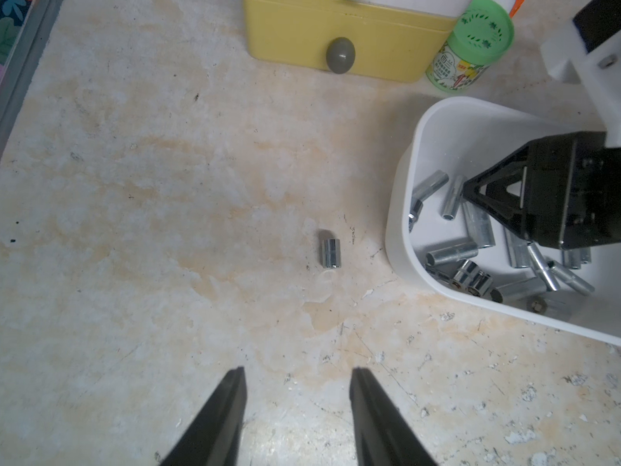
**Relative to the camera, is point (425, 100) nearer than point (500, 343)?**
no

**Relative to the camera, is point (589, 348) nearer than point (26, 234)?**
no

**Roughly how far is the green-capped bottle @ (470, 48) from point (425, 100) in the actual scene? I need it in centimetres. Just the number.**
5.7

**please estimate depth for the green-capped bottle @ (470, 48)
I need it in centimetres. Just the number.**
25.9

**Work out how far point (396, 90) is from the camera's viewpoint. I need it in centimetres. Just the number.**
30.3

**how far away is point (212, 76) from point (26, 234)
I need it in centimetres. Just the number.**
22.7

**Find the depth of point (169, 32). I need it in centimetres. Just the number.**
28.7

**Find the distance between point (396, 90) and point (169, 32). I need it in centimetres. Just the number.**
26.3

